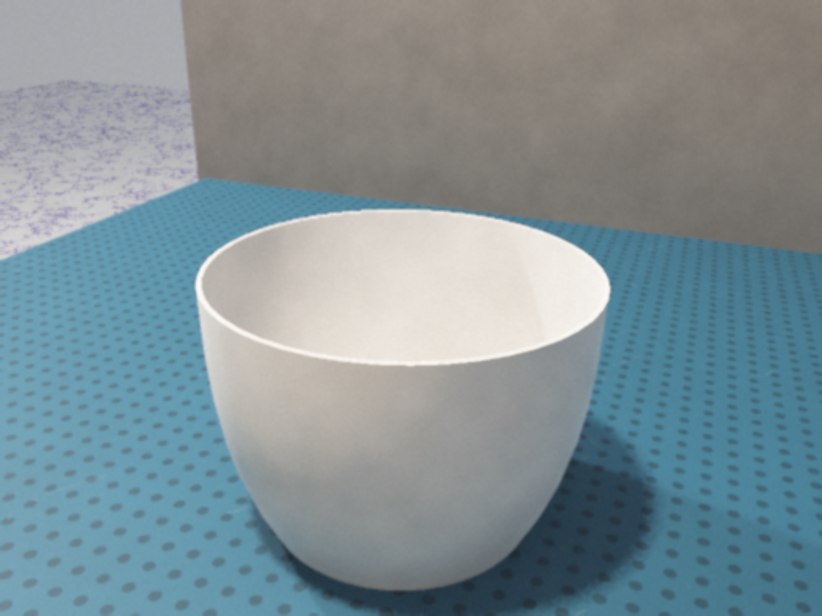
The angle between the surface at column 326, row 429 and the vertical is 2 degrees.
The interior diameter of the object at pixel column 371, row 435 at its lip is 186 mm.
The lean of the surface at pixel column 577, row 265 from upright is 1 degree.
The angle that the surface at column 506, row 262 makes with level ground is 88 degrees.
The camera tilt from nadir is 66 degrees.
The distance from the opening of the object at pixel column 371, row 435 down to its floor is 128 mm.
